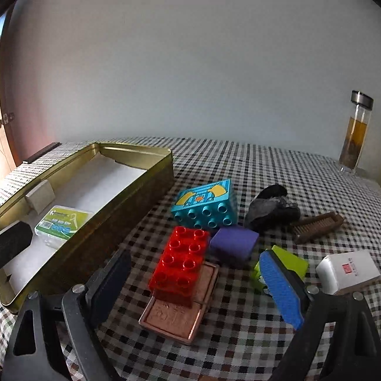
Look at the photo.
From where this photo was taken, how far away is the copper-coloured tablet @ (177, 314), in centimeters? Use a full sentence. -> The copper-coloured tablet @ (177, 314) is at a depth of 10.6 centimeters.
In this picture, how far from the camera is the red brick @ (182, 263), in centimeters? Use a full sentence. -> The z-distance from the camera to the red brick @ (182, 263) is 12.2 centimeters.
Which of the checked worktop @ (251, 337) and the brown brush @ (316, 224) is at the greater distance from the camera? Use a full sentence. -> Depth comparison of the checked worktop @ (251, 337) and the brown brush @ (316, 224): the farther is the brown brush.
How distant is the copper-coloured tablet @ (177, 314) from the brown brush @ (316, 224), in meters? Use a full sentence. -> From the brown brush @ (316, 224) to the copper-coloured tablet @ (177, 314) it is 0.189 meters.
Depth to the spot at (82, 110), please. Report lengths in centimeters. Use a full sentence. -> The z-distance from the camera to the spot at (82, 110) is 48.8 centimeters.
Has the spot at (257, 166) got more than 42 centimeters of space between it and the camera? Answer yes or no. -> No
